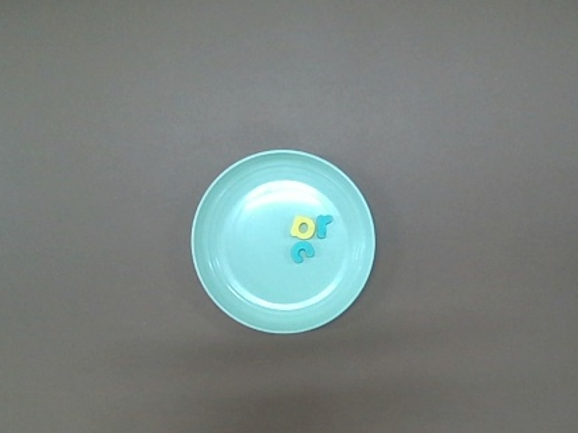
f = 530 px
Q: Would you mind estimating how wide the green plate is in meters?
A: 0.197
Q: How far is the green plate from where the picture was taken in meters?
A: 0.584
